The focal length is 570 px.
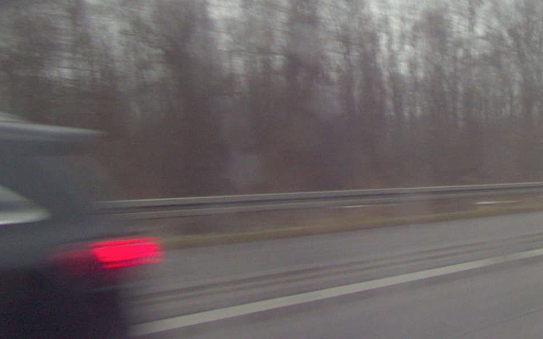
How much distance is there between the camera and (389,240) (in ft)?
31.4

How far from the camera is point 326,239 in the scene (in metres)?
9.90

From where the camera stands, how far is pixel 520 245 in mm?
8991

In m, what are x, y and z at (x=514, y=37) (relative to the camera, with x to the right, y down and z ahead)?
(24.76, -12.87, 54.54)

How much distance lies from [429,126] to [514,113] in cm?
4001

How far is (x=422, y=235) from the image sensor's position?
10.3 metres

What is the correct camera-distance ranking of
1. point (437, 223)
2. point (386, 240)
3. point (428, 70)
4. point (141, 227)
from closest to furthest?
point (386, 240) → point (437, 223) → point (141, 227) → point (428, 70)

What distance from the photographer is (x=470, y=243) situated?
938 centimetres

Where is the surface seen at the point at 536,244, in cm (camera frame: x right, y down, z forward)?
(443, 123, 902)

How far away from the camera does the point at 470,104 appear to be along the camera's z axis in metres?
52.9

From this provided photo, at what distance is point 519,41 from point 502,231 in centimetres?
4772

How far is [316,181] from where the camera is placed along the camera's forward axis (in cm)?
2857

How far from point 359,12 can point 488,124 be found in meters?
54.5

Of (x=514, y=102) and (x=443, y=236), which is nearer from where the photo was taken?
(x=443, y=236)

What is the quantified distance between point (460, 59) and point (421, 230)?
47.4m

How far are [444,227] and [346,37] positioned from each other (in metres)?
25.9

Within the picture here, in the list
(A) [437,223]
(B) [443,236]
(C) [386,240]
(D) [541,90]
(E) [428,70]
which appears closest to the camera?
(C) [386,240]

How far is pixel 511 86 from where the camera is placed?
177 feet

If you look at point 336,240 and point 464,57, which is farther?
point 464,57

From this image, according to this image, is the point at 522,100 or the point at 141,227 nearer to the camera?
the point at 141,227

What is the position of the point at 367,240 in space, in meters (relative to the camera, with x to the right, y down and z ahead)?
(1.67, 1.18, 9.62)

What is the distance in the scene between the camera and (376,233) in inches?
422

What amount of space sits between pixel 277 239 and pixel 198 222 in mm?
5159
